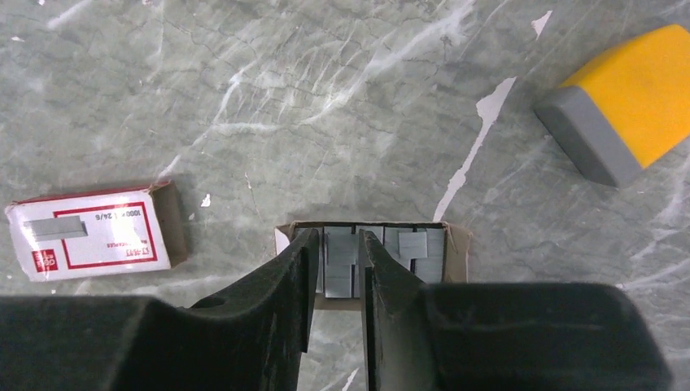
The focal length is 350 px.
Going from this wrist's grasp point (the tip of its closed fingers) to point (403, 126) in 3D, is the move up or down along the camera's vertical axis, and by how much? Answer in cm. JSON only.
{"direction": "up", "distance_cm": 4.8}

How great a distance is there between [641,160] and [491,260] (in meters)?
0.070

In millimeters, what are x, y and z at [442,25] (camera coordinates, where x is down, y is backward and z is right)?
(-70, -147, 38)

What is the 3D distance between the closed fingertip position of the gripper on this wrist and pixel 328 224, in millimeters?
11

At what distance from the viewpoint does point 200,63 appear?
0.506 ft

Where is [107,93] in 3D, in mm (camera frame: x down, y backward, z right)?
(-45, -158, -110)

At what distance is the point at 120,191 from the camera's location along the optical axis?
0.152 m

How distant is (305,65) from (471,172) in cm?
8.7

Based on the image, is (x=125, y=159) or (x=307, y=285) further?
(x=125, y=159)

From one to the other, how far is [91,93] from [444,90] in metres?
0.158

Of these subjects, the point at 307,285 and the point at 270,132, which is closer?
the point at 307,285

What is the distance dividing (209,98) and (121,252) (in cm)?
7.8

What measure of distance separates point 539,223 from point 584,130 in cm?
4.7

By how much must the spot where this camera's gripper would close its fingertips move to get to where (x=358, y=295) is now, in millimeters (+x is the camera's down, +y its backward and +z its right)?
(28, -15, 9)

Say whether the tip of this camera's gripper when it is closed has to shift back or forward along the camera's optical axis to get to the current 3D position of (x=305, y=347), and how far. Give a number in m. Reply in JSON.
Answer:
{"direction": "back", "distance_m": 0.023}

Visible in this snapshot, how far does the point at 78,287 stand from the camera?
177 mm

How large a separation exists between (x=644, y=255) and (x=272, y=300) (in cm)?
17.4

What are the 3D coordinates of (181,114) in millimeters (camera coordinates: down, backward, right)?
(-36, -159, -77)

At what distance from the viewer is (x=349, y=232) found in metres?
0.156

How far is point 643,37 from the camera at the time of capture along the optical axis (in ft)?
0.420

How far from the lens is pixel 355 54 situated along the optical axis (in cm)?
15.1

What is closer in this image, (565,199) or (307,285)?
(307,285)

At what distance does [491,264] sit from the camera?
6.48 inches

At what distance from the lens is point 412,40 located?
0.149 meters

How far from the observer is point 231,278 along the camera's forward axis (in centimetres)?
17.2
